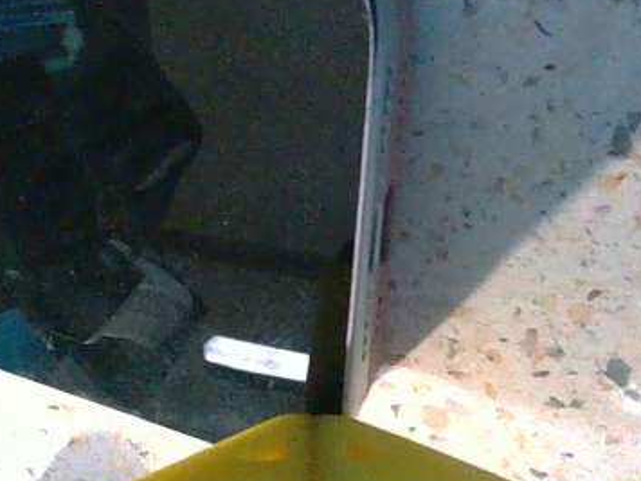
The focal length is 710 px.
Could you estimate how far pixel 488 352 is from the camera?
0.102 m

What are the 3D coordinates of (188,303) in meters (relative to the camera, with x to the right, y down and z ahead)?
(-0.020, 0.009, 0.105)

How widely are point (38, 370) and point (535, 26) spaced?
9.6 centimetres

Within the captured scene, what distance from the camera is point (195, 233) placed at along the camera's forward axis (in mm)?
100

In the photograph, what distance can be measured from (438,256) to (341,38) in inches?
1.35

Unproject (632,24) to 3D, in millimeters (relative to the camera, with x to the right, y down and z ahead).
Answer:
(37, -25, 82)

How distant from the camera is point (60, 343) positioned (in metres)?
0.116

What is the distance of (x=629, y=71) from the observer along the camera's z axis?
0.084 m

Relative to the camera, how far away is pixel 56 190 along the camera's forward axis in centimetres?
10.4

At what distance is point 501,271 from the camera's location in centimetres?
9.7

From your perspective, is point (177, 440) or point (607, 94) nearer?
point (607, 94)

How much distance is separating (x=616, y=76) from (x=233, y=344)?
63 mm

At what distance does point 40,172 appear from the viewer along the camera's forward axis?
0.339ft

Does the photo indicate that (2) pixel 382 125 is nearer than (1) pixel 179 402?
Yes

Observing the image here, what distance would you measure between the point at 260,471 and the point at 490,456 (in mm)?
45

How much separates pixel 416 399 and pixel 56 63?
2.83 inches

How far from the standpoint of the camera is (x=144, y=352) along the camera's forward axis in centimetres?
11.1

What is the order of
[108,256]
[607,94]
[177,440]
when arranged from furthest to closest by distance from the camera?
[177,440] > [108,256] > [607,94]

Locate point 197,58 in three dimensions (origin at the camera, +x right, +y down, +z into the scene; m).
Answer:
(-0.016, -0.024, 0.090)

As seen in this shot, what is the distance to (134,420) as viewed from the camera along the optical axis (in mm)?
130

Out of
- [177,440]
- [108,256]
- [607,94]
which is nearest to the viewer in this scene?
[607,94]

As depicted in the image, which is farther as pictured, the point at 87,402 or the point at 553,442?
the point at 87,402

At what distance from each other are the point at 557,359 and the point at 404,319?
0.071 feet
